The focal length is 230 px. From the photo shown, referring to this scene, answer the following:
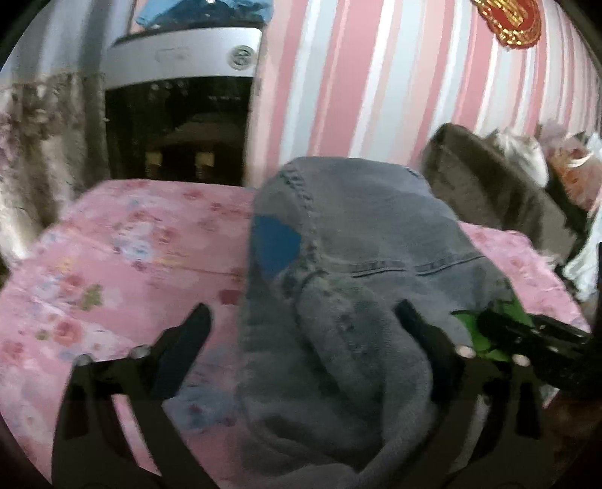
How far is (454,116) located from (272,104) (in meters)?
0.704

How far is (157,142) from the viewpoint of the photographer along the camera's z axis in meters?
0.405

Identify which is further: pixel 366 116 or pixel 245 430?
pixel 366 116

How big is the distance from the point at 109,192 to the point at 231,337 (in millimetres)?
311

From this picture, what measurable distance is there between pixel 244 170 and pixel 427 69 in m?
0.738

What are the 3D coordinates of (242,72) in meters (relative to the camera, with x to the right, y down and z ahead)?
(-0.106, -0.313, 0.328)

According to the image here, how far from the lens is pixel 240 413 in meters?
0.111

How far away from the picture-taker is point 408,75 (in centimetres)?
57.9

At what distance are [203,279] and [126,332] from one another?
0.083 metres

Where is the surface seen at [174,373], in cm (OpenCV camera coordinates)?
(-4.7, 4.7, 6.7)

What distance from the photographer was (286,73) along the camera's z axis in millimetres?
584

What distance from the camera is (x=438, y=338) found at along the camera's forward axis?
7.4cm

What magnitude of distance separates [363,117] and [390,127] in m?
0.108

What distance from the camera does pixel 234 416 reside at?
11.0 cm

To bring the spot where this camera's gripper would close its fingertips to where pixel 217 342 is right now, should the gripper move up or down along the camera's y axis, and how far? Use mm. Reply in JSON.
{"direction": "down", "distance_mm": 34}

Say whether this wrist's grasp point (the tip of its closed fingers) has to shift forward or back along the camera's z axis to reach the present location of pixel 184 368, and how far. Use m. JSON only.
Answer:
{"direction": "back", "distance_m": 0.057}

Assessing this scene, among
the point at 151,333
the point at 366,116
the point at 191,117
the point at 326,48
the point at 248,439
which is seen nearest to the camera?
the point at 248,439

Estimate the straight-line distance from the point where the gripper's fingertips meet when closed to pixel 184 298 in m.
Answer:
0.101

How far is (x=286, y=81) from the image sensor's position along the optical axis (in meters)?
0.602

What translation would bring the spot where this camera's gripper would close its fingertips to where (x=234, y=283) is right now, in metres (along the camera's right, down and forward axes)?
(-0.057, -0.002, 0.062)

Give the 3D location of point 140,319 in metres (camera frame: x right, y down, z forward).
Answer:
(-0.122, 0.057, 0.140)

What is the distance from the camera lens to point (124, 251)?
18.6 centimetres

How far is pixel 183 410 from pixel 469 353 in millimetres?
155

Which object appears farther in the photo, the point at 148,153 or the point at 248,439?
the point at 148,153

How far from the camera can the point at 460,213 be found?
64.9 cm

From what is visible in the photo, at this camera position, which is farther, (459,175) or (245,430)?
(459,175)

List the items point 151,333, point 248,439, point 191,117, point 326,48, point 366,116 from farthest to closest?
point 366,116 > point 326,48 > point 191,117 > point 151,333 > point 248,439
